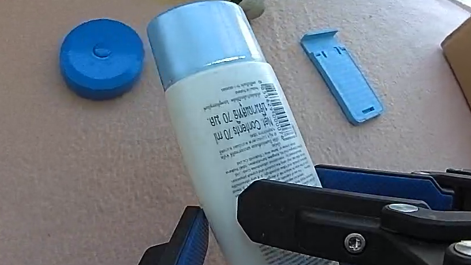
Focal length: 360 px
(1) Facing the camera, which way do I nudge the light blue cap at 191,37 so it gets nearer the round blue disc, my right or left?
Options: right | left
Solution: right
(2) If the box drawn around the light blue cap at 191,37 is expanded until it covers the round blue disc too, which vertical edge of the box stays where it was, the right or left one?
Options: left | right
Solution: right
